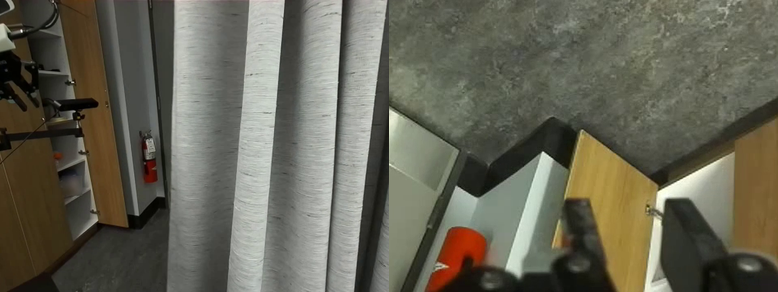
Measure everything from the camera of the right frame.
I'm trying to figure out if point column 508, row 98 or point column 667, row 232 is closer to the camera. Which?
Looks like point column 667, row 232.
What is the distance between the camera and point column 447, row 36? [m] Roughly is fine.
Estimated at 1.9 m.
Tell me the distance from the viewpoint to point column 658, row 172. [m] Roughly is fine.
About 2.2 m.
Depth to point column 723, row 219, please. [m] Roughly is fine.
It's 1.8 m away.
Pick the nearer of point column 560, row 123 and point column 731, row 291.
Point column 731, row 291 is nearer.
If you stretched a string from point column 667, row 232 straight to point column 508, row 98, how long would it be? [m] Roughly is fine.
Estimated: 1.9 m.
